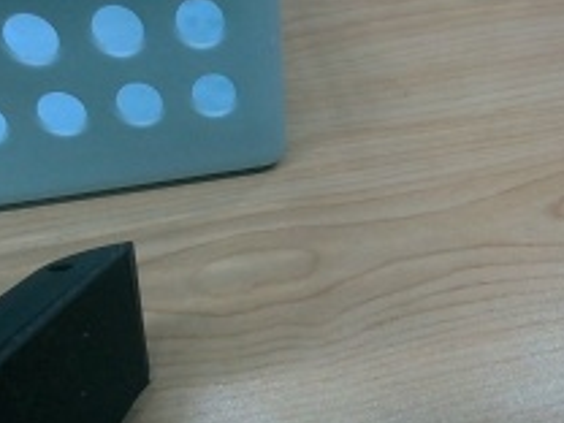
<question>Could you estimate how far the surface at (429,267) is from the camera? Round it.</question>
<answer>11 cm</answer>
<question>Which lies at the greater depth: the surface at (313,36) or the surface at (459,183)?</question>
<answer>The surface at (313,36)</answer>
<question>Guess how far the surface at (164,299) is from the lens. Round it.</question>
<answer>12 cm</answer>
